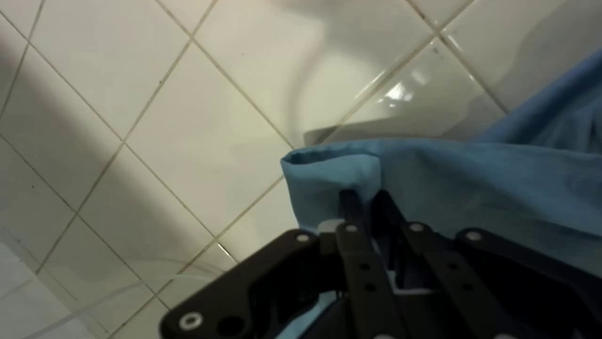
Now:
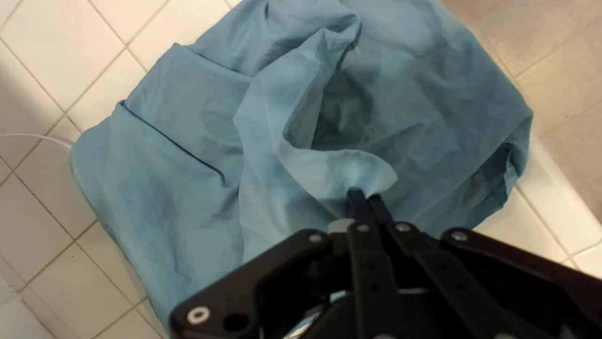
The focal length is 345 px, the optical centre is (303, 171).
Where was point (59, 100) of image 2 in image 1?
[207, 223]
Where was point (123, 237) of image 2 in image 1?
out of view
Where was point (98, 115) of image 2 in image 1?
[260, 243]
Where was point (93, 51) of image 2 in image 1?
[253, 164]
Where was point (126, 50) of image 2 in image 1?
hidden
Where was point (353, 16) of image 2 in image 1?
out of view
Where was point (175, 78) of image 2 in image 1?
hidden
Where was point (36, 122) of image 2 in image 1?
[180, 245]
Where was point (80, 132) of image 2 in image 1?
[235, 261]
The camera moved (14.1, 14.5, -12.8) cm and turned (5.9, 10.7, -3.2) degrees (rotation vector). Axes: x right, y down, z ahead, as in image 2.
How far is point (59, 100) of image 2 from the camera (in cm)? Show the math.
Same point in image 1: (207, 223)
Lens distortion: small
Without the rotation = (207, 223) rotated by (-5.9, -10.7, 3.2) degrees = (126, 258)
Parallax in y = 258 - 100 = 158 px
Pixels from centre = 258 - 171 = 87 px
Depth = (focal length * move down - pixels from centre * move ahead) / parallax = (345 * 14.5 - 87 * (-12.8)) / 158 = (5002.5 - (-1113.6)) / 158 = 6116.1 / 158 = 38.7 cm
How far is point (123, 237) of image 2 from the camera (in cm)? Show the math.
Same point in image 1: out of view, so can't triangulate
Depth by eye ≈ 34.1 cm
